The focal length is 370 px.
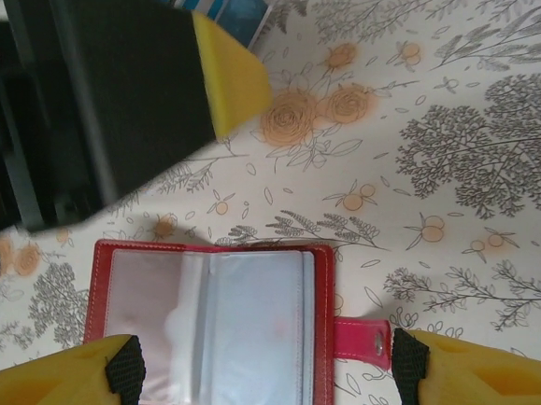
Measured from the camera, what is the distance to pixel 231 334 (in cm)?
21.8

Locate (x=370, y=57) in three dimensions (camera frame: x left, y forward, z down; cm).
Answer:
(-6.7, 24.8, -9.8)

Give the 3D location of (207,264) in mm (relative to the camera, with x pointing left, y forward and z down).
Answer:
(41, 238, 41)

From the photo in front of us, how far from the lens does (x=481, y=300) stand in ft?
0.606

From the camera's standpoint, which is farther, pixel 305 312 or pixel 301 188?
pixel 301 188

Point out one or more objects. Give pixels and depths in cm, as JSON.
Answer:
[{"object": "credit cards", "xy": [233, 4], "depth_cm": 26.0}]

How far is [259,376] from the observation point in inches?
8.01

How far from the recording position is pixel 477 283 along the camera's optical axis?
0.187m

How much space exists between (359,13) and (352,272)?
18.2 centimetres

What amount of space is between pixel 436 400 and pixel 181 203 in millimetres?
222

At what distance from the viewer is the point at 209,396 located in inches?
8.28

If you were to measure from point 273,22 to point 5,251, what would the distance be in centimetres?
30.8

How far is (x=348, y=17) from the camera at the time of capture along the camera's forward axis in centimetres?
26.3

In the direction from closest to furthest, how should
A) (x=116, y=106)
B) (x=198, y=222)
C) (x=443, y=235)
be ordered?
1. (x=116, y=106)
2. (x=443, y=235)
3. (x=198, y=222)

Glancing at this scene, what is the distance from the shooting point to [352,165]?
230 millimetres

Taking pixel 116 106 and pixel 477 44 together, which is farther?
pixel 477 44

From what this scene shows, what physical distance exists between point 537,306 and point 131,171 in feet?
0.635

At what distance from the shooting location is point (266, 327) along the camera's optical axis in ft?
0.699
